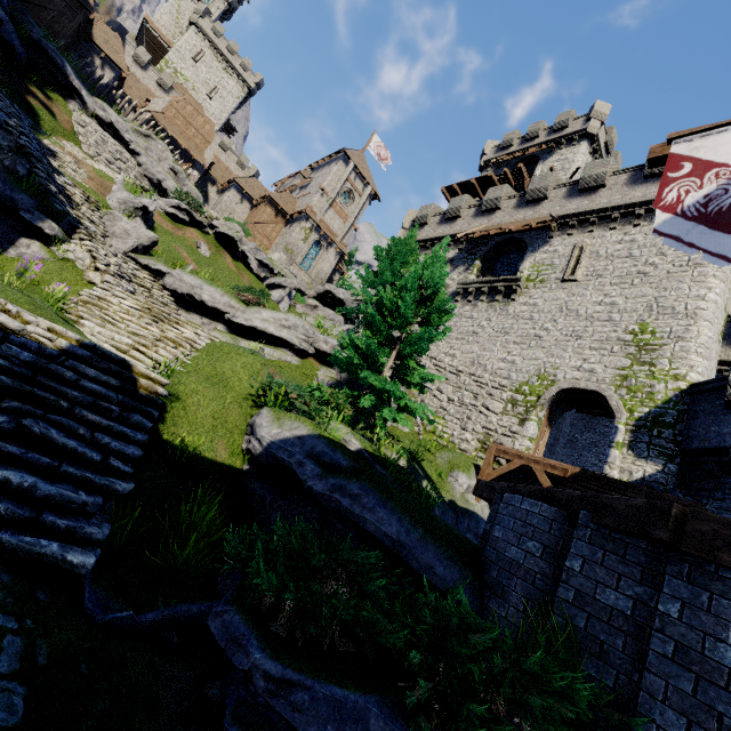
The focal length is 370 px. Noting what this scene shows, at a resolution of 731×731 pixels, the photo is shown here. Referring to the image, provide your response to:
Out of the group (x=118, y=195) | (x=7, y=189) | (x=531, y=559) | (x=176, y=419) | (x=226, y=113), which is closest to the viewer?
(x=531, y=559)

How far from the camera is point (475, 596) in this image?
218 inches

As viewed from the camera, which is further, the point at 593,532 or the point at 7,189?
the point at 7,189

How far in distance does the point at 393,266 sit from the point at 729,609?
19256 millimetres

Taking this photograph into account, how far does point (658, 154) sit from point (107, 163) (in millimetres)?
30807

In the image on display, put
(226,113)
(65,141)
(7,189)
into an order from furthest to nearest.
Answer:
(226,113), (65,141), (7,189)

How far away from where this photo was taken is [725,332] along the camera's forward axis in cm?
1708

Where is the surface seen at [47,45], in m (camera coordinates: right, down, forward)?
(-18.67, -18.81, 21.45)

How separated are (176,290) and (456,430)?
1424cm

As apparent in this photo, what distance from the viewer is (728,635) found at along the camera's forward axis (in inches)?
135

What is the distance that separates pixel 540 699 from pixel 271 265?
28.0m

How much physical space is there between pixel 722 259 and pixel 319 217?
38.9m

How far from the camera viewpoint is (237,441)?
8703 mm

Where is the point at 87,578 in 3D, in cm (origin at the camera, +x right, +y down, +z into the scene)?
(-308, 236, 405)

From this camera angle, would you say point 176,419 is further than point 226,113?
No

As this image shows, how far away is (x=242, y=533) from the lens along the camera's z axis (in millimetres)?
4832

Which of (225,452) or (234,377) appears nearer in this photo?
(225,452)

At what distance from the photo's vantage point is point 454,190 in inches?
1423

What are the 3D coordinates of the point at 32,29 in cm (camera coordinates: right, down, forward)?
(-1906, -1925, 2092)

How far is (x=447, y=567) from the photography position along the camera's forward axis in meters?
5.76

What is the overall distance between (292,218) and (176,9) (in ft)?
138

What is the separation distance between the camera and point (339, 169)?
40.9 m

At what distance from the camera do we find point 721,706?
128 inches
